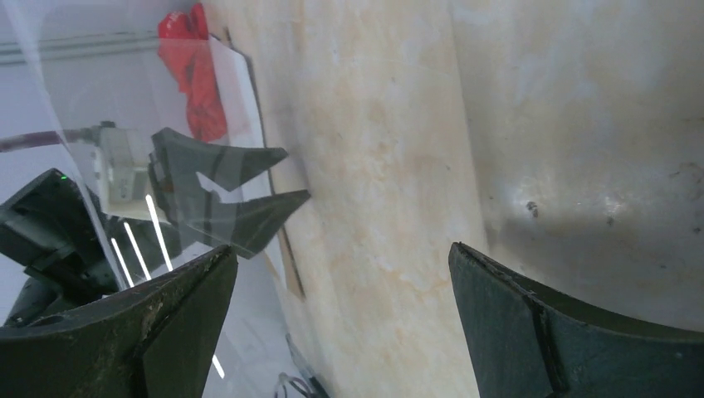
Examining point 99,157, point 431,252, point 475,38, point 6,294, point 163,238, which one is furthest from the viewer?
point 6,294

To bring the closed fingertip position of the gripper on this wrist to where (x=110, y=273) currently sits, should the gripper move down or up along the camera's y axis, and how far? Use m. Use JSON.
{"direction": "down", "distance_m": 0.043}

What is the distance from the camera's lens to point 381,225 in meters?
0.238

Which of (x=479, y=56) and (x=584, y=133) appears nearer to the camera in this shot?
(x=584, y=133)

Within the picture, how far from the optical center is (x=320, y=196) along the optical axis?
1.100ft

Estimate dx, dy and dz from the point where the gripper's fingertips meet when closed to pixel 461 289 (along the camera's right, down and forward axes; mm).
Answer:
(45, 13, -13)

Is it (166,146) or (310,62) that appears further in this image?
(166,146)

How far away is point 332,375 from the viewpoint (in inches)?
20.39

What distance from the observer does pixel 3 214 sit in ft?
0.874

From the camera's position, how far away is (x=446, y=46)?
0.461ft

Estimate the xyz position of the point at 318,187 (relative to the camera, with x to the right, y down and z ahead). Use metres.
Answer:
(-0.031, -0.013, 0.332)

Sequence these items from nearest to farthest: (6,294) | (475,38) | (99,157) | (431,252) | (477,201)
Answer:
(475,38) → (477,201) → (431,252) → (99,157) → (6,294)

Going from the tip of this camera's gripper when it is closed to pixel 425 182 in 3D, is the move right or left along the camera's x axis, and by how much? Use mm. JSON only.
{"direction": "right", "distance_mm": 40}

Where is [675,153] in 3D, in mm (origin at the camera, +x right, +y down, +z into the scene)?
(77, -11, 84)

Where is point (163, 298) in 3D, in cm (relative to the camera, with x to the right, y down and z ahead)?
(-4.8, 2.5, 9.0)

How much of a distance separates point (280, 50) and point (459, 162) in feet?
0.763

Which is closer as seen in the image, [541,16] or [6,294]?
[541,16]

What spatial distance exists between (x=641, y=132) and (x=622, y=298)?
50mm

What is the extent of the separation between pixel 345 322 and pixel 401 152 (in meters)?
0.245

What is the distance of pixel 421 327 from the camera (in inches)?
8.91

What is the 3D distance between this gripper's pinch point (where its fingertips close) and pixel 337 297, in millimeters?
243

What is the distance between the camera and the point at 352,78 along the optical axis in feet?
0.706

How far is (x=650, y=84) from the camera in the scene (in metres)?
0.085

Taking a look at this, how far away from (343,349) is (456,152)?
33.6cm

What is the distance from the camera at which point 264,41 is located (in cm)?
35.6

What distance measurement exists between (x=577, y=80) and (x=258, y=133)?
1.427ft
